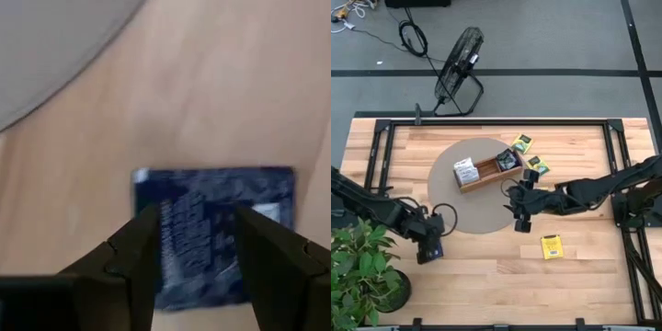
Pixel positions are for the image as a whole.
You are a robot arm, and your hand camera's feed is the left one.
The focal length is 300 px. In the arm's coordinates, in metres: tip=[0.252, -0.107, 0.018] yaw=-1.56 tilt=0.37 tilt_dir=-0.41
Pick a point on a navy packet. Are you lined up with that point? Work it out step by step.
Navy packet: at (214, 212)
Where the gripper would land: (185, 209)
Offset right in the image ≈ 0.014 m
Offset up in the image ≈ -0.002 m
Image right, in the arm's axes = (cos(yaw), sin(yaw)) = (cos(-1.56), sin(-1.56)) = (0.011, -1.000)
Image up, in the arm's axes = (-sin(yaw), cos(yaw)) = (1.000, 0.011)
Move = offset right × image right + offset up × image up = 0.014 × (0.011, -1.000) + (-0.002) × (1.000, 0.011) = (-0.002, -0.014) m
New position = tip + move = (0.252, -0.107) + (-0.002, -0.014) = (0.250, -0.121) m
Distance to move = √((-0.002)² + (-0.014)²) = 0.014 m
Lined up (within 0.02 m)? 0.014 < 0.02, so yes
